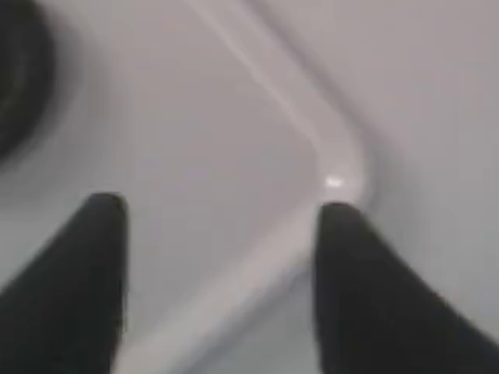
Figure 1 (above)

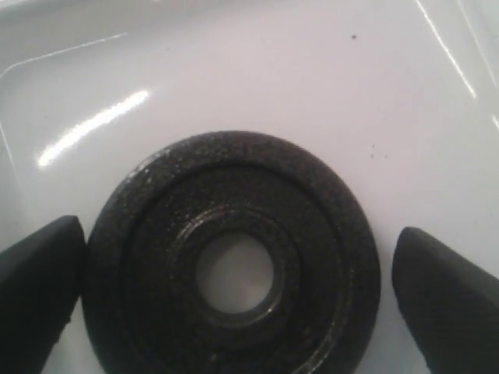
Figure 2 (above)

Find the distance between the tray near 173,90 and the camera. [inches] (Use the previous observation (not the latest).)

Approx. 13.3 in

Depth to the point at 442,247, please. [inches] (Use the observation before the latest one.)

Approx. 12.8 in

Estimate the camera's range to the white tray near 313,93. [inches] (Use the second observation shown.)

Approx. 6.3 in

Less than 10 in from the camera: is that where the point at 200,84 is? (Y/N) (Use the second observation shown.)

Y

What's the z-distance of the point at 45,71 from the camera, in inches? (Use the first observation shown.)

Approx. 12.3 in

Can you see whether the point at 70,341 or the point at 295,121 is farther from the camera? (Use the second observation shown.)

The point at 295,121

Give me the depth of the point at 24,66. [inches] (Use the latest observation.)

Approx. 6.2 in

